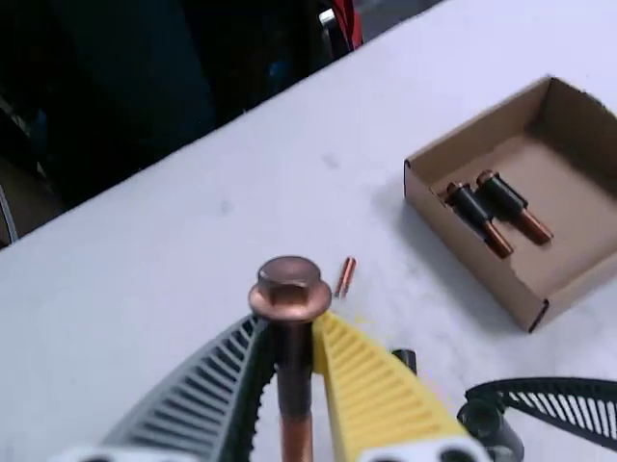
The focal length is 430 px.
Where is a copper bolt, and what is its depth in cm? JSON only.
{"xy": [348, 269], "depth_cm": 34.7}
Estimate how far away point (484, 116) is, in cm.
35.4
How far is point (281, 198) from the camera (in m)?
0.408
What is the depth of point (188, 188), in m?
0.433
